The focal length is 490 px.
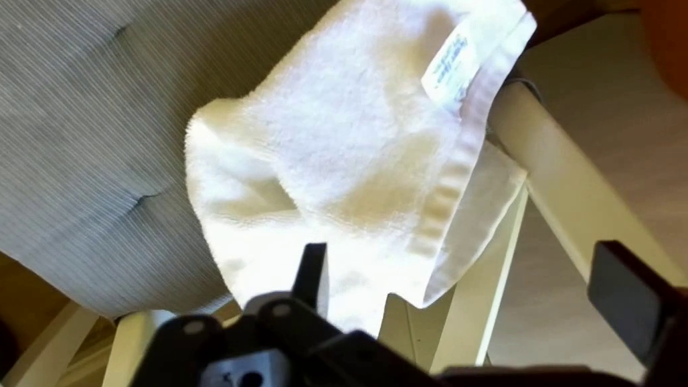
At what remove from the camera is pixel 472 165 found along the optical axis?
244 mm

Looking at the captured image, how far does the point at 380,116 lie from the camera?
25.0cm

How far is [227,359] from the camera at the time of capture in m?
0.110

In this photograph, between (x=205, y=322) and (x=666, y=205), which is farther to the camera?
(x=666, y=205)

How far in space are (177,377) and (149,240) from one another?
0.294 meters

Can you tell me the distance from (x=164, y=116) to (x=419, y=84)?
167 millimetres

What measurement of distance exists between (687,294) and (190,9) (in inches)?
10.72

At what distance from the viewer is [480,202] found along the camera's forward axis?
26.9 cm

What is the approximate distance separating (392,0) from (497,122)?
9.6 centimetres

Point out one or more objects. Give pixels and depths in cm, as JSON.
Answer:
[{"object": "white chair", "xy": [567, 175], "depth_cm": 24.2}, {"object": "printed label", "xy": [450, 68], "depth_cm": 25.0}, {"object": "white towel", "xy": [361, 122], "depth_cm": 25.0}]

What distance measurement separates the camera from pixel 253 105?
0.254 meters

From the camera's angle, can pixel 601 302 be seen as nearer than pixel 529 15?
Yes

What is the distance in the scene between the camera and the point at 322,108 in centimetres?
25.0

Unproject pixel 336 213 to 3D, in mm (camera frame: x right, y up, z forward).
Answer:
(-4, -10, 245)

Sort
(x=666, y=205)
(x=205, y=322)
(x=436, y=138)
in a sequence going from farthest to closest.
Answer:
1. (x=666, y=205)
2. (x=436, y=138)
3. (x=205, y=322)

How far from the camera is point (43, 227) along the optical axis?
0.355 metres

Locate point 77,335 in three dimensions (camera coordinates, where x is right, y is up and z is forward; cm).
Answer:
(-44.1, -23.6, 83.9)

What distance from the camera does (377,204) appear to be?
0.246m
